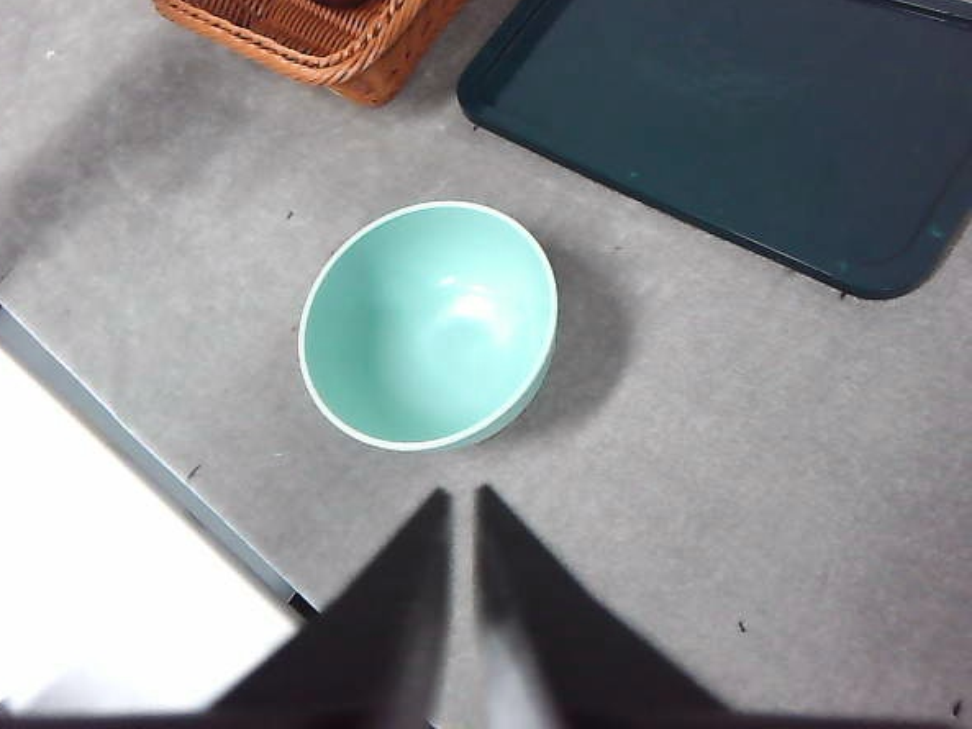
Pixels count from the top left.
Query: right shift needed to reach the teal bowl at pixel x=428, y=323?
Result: Nope.
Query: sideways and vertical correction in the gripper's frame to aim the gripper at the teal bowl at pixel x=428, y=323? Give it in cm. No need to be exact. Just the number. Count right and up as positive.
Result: -2, -6
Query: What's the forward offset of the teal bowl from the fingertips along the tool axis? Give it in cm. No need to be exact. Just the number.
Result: 26
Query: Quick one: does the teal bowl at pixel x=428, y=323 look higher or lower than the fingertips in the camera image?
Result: Higher.
